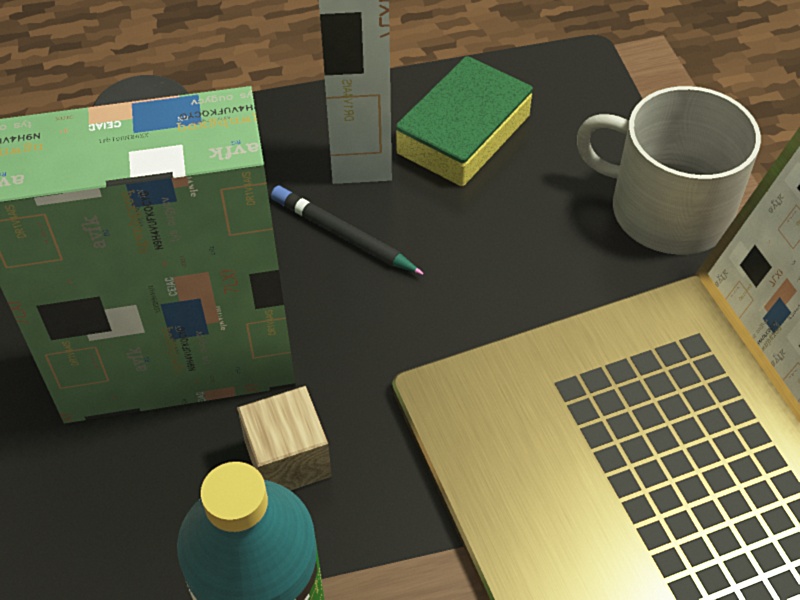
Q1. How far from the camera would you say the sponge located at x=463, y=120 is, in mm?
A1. 892 millimetres

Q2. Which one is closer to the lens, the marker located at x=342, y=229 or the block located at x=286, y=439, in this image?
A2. the block

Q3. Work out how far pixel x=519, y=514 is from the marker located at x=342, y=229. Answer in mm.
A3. 261 millimetres

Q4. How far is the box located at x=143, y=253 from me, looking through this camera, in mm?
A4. 646 millimetres

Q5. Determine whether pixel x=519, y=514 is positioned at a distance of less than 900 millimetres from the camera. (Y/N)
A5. Y

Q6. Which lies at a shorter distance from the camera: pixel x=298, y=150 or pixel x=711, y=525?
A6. pixel x=711, y=525

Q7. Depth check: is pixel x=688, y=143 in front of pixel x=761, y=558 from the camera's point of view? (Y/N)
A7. N

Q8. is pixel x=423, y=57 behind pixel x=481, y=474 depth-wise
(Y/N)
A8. Y

